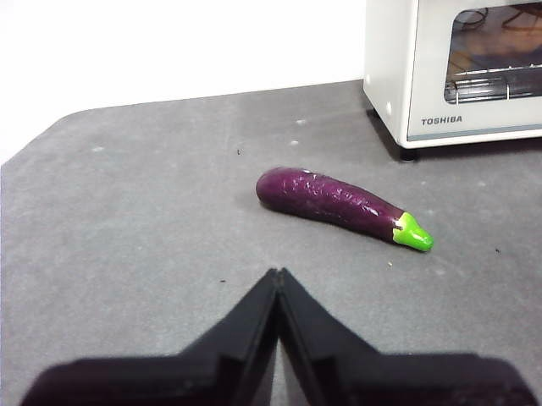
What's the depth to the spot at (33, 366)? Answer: Roughly 10.2 in.
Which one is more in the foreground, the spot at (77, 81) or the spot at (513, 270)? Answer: The spot at (513, 270).
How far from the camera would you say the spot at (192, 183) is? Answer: Roughly 17.8 in.
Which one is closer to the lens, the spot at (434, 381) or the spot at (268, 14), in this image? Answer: The spot at (434, 381).
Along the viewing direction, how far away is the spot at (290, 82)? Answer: Roughly 29.4 in.
